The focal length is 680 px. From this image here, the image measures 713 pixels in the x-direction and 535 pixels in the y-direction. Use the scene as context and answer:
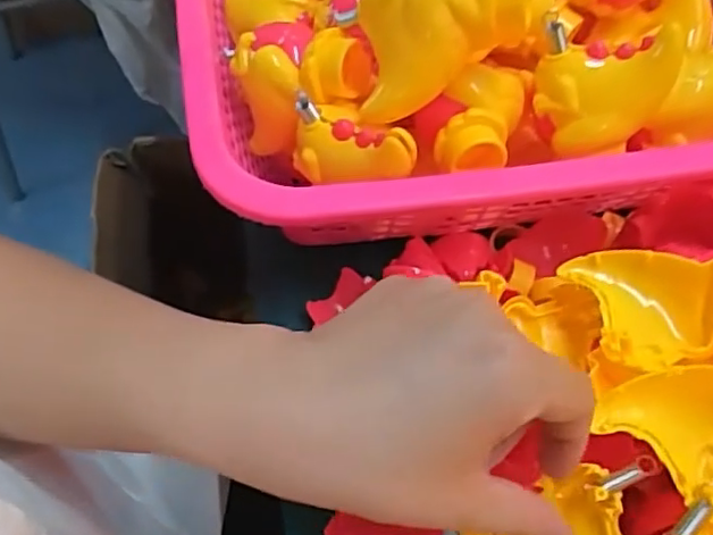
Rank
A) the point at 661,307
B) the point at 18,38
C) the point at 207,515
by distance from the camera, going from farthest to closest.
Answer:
the point at 18,38 → the point at 207,515 → the point at 661,307

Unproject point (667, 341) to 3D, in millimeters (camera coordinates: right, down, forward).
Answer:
(120, 29, 274)

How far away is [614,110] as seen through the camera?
302mm

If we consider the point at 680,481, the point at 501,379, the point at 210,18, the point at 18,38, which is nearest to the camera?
the point at 501,379

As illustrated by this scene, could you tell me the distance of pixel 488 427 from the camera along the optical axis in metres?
0.206

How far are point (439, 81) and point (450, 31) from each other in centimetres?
2.0

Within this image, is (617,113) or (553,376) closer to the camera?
(553,376)

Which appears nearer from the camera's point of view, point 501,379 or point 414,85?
point 501,379

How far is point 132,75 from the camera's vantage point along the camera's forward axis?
102.2 centimetres

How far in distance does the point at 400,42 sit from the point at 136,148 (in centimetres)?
67.2

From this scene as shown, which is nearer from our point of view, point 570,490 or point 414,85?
point 570,490

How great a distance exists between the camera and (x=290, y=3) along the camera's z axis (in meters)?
0.358

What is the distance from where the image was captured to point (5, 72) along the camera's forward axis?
4.821ft

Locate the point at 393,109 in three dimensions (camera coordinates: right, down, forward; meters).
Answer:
(0.015, -0.066, 0.293)

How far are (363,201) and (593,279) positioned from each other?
10.0cm

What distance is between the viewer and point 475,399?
203 mm

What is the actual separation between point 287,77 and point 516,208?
0.125 metres

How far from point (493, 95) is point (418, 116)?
0.037 meters

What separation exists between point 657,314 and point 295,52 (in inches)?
7.61

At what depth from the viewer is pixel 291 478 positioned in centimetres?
21.6

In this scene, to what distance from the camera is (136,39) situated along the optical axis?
962 mm

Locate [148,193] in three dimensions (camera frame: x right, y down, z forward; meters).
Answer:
(-0.294, -0.103, 0.939)

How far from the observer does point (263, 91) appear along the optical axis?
0.321 metres
